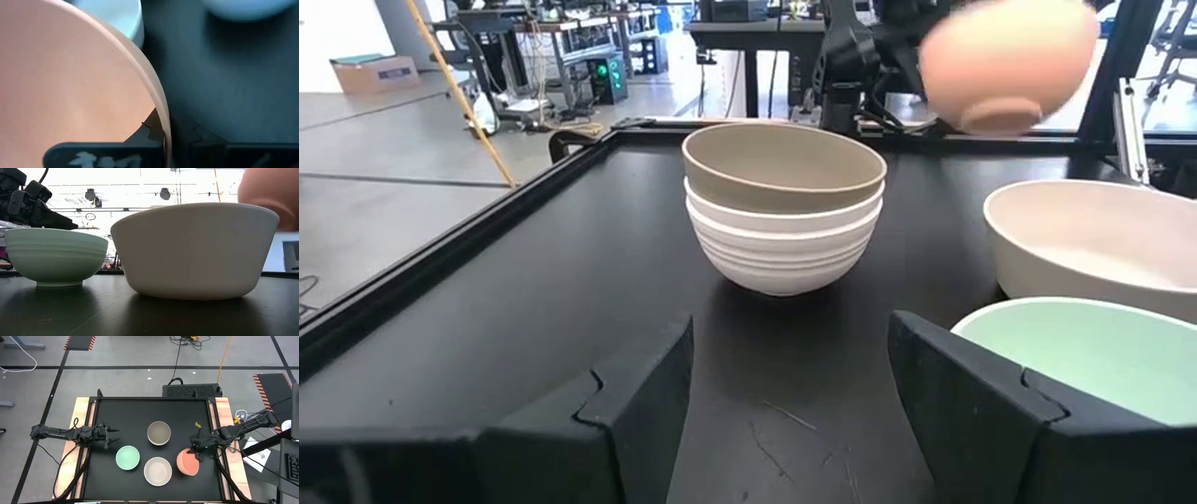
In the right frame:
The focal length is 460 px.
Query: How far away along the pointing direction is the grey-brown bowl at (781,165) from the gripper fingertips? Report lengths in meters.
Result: 0.317
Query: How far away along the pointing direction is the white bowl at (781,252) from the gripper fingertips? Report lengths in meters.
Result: 0.195
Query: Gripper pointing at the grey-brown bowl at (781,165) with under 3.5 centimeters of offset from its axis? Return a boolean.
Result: true
